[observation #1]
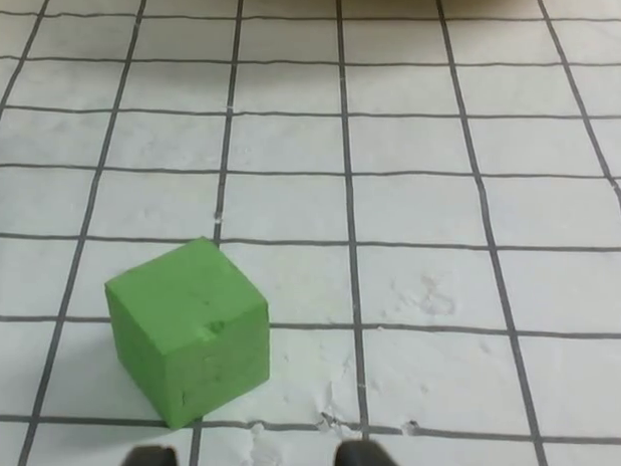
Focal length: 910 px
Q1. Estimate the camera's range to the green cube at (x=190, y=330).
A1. 226 mm

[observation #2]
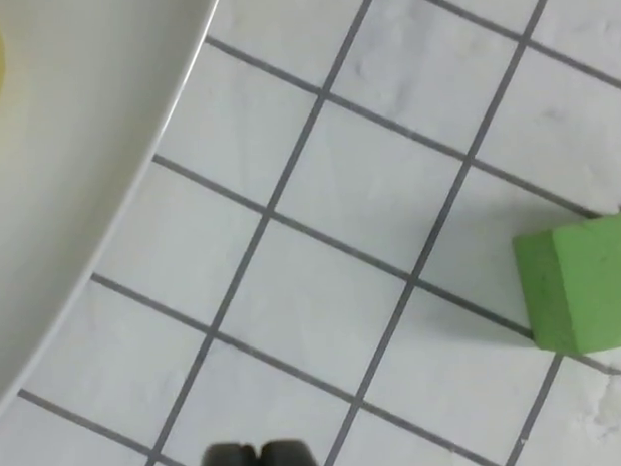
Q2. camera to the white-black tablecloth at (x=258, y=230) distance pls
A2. 262 mm

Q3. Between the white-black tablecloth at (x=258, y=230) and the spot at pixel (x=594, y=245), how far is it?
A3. 89 mm

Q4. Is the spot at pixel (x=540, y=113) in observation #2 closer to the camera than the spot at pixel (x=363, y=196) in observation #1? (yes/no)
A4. yes

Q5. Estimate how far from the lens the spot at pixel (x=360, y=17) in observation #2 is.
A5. 272 mm

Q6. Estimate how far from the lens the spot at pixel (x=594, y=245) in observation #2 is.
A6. 237 mm

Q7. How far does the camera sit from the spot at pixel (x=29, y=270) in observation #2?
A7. 247 mm

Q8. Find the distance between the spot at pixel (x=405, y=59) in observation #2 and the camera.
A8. 272 mm

